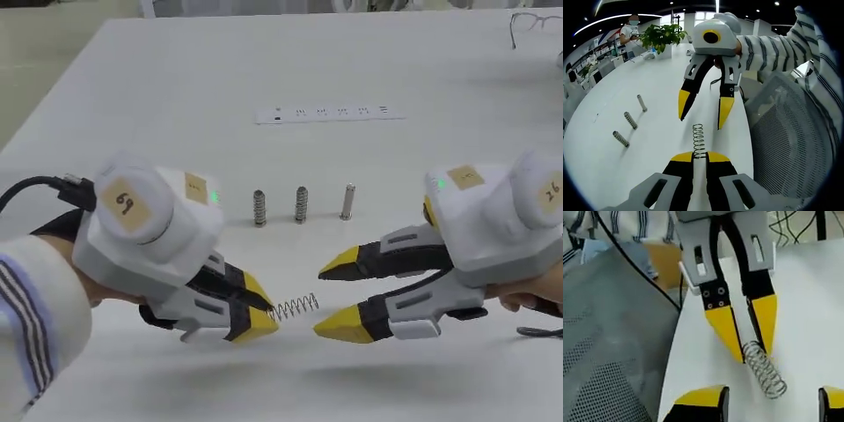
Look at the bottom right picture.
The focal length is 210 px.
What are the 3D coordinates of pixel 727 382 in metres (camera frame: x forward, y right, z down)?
(0.232, 0.025, 0.076)

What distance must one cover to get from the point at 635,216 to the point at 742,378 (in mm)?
246

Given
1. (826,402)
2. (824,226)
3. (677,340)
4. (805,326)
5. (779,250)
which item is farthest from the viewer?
(824,226)

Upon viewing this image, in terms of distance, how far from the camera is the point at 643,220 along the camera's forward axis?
248 mm

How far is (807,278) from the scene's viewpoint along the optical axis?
0.363 meters

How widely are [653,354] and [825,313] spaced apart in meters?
0.272

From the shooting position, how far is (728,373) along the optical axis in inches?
9.55

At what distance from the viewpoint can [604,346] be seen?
0.869ft

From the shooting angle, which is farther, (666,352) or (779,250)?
(779,250)

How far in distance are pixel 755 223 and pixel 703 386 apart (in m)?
0.185

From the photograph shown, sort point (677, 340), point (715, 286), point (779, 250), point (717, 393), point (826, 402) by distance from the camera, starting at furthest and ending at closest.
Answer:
point (779, 250)
point (677, 340)
point (715, 286)
point (717, 393)
point (826, 402)

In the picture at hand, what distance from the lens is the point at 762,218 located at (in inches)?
6.36

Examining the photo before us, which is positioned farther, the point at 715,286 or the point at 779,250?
the point at 779,250

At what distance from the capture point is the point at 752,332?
11.30 inches

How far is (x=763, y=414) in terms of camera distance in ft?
0.603

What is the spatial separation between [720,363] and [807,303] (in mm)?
170

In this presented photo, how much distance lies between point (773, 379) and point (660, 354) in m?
0.231

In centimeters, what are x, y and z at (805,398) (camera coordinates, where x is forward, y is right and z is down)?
(18.0, 9.7, 8.6)

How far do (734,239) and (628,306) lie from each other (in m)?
0.216

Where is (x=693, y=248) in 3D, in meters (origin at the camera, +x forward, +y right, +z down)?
(0.168, -0.011, -0.056)

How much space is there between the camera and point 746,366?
0.242m

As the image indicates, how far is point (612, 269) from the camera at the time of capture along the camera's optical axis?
0.316 metres

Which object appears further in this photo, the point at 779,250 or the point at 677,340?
the point at 779,250
